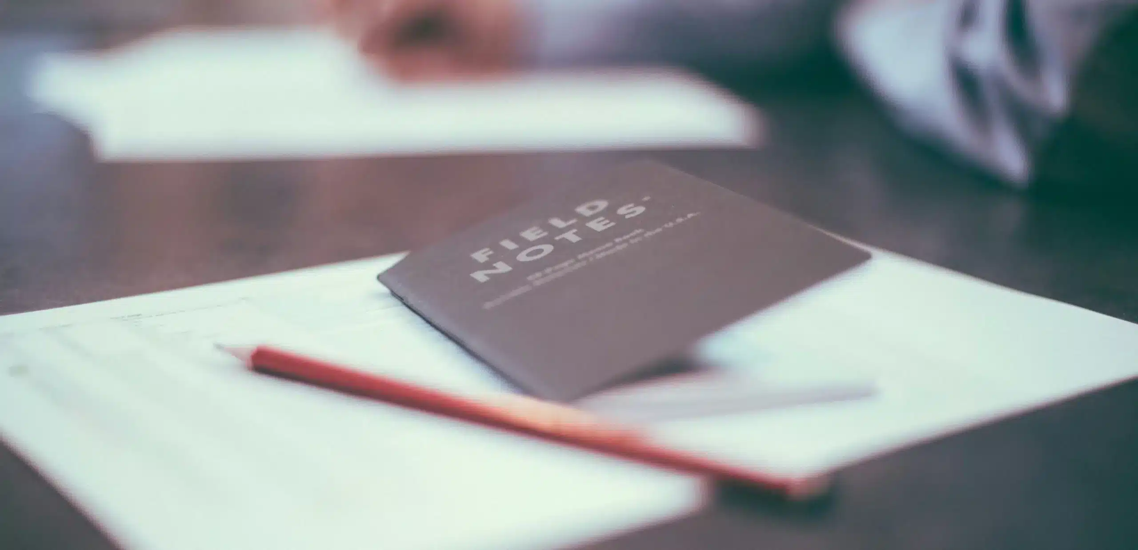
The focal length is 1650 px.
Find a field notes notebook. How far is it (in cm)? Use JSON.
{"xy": [611, 278], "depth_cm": 50.9}
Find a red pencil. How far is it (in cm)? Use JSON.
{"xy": [520, 419], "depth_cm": 45.6}
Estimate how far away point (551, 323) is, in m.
0.495
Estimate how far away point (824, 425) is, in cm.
46.6
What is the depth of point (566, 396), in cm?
46.8
